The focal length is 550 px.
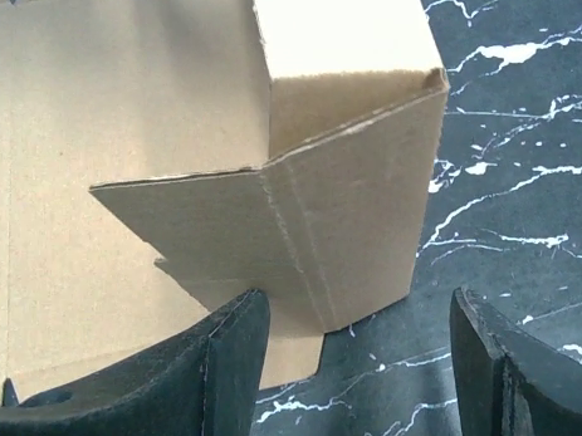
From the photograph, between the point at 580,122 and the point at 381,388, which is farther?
the point at 580,122

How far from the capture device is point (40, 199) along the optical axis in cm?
26.6

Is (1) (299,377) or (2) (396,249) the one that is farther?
(1) (299,377)

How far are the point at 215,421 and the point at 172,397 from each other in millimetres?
22

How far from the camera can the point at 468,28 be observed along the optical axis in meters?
0.266

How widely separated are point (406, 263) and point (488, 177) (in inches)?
2.96

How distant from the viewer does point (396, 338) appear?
206mm

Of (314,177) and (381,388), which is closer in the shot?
(314,177)

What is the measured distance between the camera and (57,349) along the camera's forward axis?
9.10 inches

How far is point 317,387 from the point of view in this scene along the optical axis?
20.4cm

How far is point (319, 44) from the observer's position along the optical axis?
105mm

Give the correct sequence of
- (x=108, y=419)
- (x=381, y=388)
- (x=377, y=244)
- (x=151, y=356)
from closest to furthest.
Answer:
(x=108, y=419), (x=151, y=356), (x=377, y=244), (x=381, y=388)

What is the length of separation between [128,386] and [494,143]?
0.198m

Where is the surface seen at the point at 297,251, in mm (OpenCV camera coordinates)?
(2, 9, 145)

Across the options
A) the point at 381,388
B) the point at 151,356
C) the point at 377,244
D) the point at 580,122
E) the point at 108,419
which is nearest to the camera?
the point at 108,419

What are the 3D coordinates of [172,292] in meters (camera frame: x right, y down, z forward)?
(-0.047, 0.030, 0.232)

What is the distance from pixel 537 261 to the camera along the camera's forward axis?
8.14 inches

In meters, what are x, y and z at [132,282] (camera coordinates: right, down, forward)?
(-0.064, 0.027, 0.237)

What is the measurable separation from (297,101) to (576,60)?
0.202m

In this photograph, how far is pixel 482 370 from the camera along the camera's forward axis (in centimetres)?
9.7

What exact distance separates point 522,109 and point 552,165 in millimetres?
32

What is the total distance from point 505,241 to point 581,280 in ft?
0.109

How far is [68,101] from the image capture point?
29.0cm
